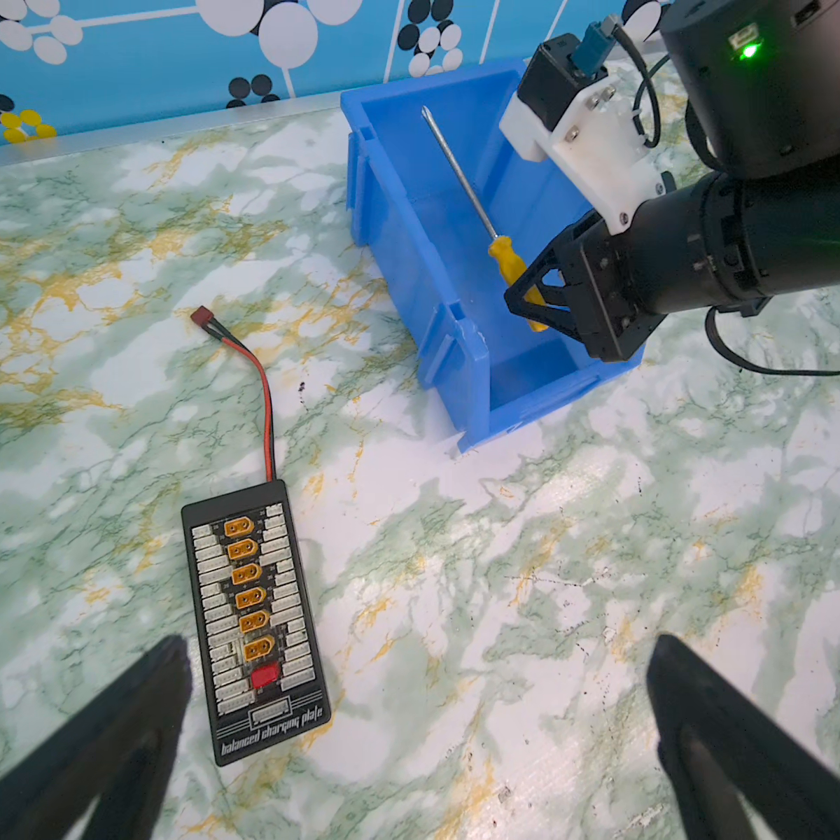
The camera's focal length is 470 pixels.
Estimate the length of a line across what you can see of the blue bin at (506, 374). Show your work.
Real size: about 24.7 cm
Edge pixels: (406, 81), (558, 407)
Size in the image = sqrt((558 - 406)^2 + (407 - 81)^2) = 360 px
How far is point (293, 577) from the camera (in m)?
0.31
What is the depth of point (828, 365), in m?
0.47
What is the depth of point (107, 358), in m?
0.35
